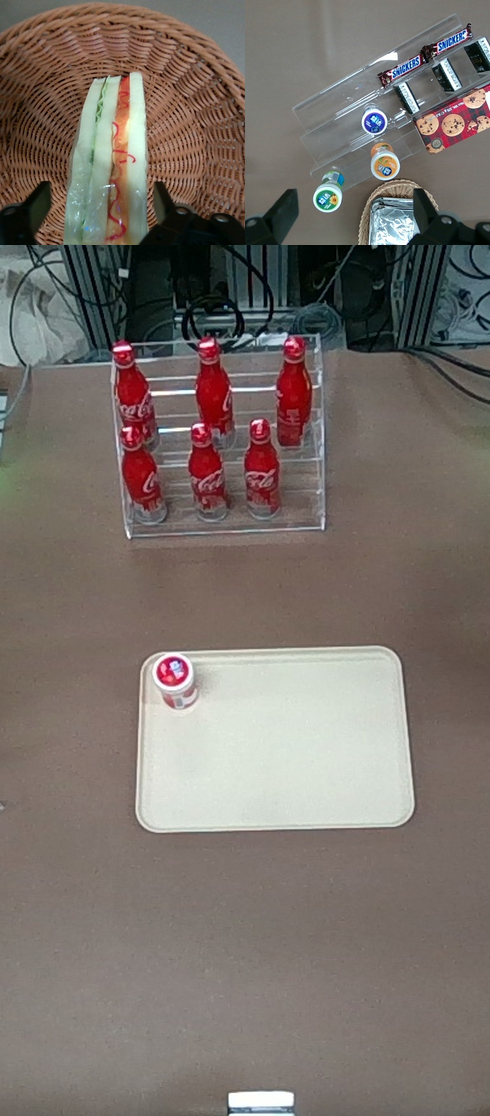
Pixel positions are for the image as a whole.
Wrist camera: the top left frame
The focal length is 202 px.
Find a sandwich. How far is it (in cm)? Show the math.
Location: (110, 166)
Endpoints: (71, 157), (147, 161)
Apparent size = √((147 − 71)² + (161 − 157)²) = 76 px
Real size ≈ 5.2 cm
Depth = focal length × real size / apparent size = 202 × 5.2 / 76 = 13.8 cm
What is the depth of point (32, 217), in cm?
11.5
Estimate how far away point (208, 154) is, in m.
0.212
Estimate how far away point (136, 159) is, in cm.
13.3
